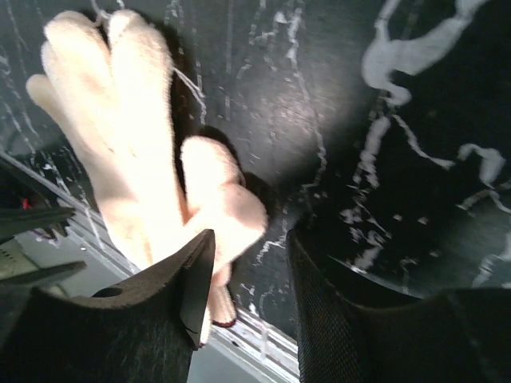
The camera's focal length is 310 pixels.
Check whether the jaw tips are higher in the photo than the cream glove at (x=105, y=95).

No.

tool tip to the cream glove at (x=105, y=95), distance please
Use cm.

10.1 cm.

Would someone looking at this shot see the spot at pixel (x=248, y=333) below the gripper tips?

Yes.

